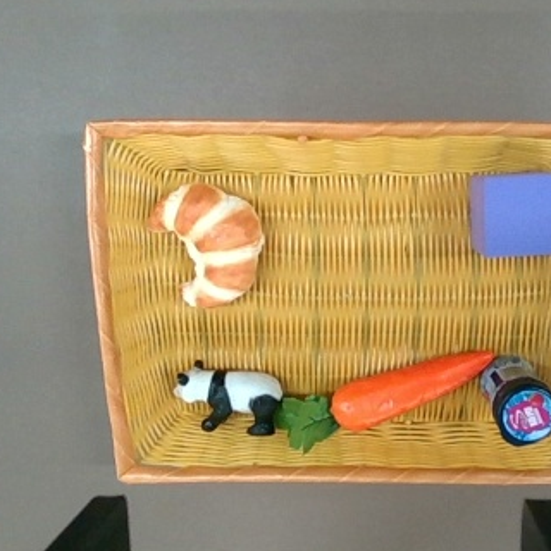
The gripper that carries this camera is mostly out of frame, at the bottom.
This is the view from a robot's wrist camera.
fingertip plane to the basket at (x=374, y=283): 408 mm.
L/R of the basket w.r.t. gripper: Right.
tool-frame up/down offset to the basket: Up 29 mm.
